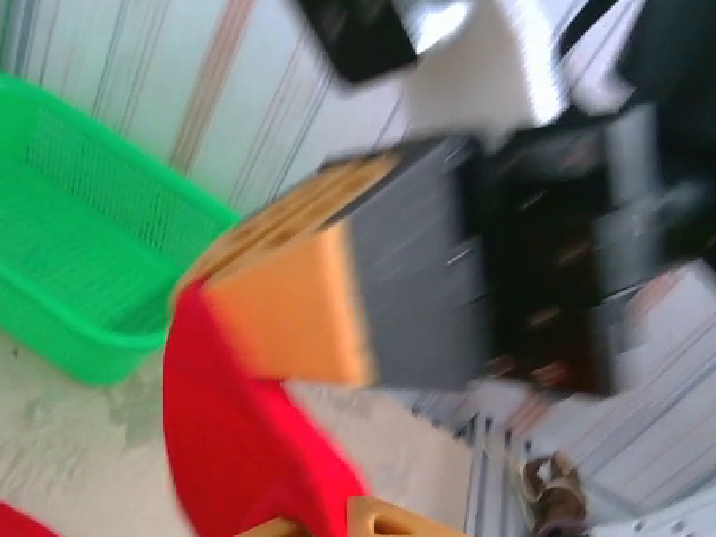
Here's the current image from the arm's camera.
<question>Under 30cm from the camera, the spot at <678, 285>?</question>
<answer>no</answer>
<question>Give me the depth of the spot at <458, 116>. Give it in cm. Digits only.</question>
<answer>18.8</answer>
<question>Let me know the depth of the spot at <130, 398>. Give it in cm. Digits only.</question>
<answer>54.6</answer>
